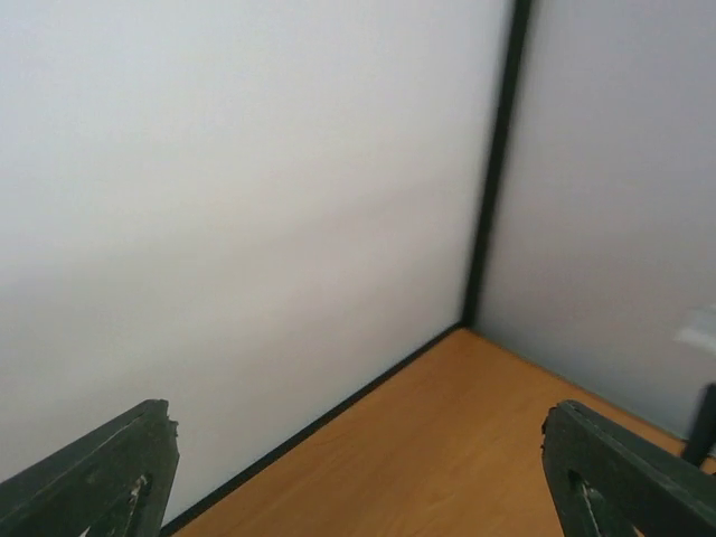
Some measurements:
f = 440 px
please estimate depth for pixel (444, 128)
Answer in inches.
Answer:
26.3 in.
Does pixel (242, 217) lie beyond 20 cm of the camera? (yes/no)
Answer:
Yes.
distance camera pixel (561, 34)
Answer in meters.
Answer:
0.657 m.
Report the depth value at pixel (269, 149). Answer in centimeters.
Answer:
46.4 cm.
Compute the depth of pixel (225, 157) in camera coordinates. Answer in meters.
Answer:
0.432 m.
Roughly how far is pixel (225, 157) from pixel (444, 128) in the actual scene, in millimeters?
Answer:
370 mm.
